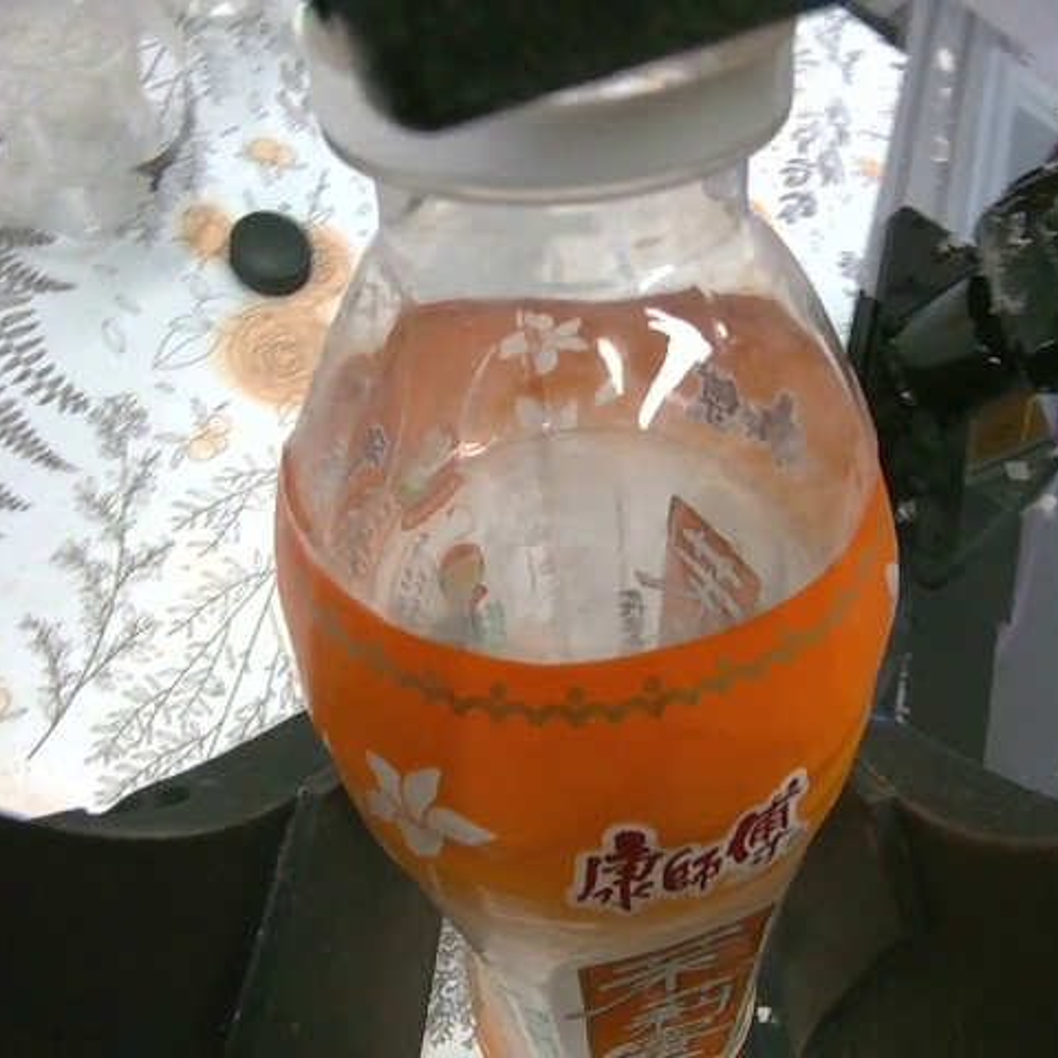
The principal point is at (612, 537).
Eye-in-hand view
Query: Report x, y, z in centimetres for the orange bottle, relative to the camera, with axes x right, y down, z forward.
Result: (-0.2, -0.1, 6.4)
